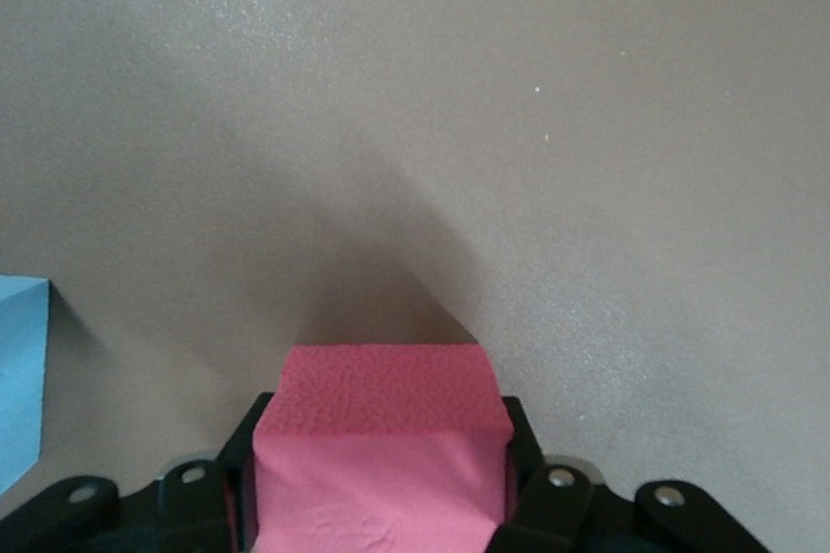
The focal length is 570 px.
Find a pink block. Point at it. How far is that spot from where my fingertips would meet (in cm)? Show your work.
Where the fingertips would meet: pixel (389, 443), depth ≈ 16.4 cm
Pink block: pixel (382, 438), depth ≈ 12.4 cm
Forward = object depth - fingertip depth = 12.4 - 16.4 = -4.0 cm
Right of the fingertips ≈ 0.1 cm
Down from the fingertips ≈ -1.6 cm
Distance = √(forward² + right² + down²) = √((-4.0)² + 0.1² + (-1.6)²) = 4.3 cm
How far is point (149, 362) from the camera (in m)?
0.178
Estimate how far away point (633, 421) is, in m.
0.192
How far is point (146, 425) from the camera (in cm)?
18.1
